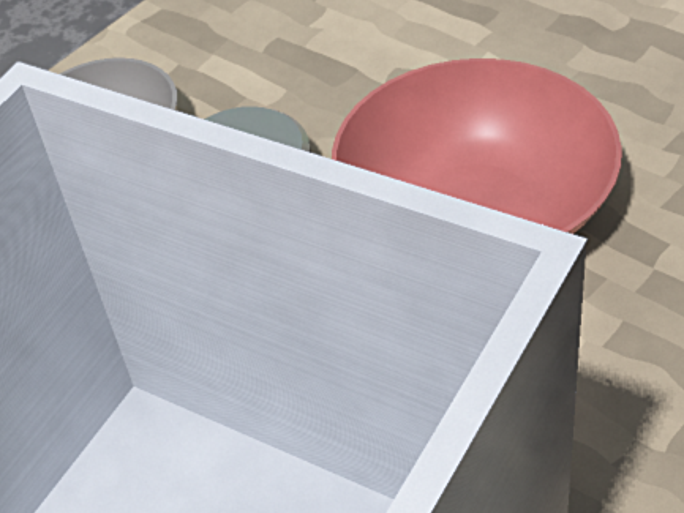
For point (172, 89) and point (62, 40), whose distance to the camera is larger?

point (62, 40)

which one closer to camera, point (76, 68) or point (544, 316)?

point (544, 316)

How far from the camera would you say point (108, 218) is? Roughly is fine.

approximately 57 cm

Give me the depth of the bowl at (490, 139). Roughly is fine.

approximately 78 cm

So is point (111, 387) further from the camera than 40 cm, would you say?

yes

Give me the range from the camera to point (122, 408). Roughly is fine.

approximately 68 cm

